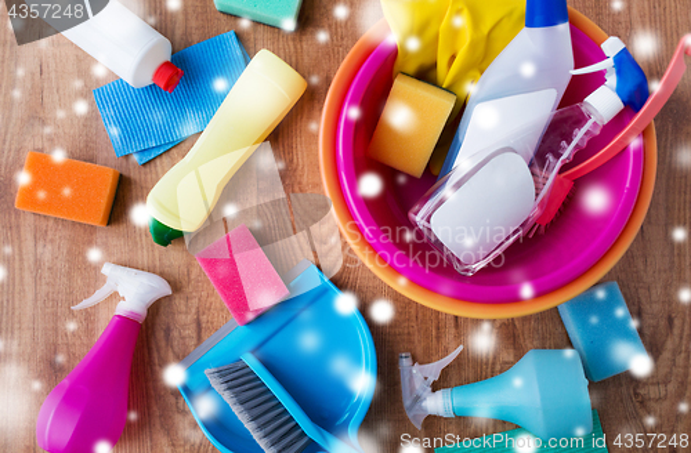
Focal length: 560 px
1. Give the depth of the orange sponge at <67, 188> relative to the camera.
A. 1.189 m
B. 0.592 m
B
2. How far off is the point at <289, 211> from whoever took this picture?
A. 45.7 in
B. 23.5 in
B
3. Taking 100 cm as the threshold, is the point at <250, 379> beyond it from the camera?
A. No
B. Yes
A
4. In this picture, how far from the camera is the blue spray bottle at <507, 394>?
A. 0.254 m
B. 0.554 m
B
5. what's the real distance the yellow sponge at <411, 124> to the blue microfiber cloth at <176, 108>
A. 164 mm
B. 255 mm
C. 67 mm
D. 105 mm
B
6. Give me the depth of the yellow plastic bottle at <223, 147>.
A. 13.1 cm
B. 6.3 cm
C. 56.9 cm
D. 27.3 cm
C
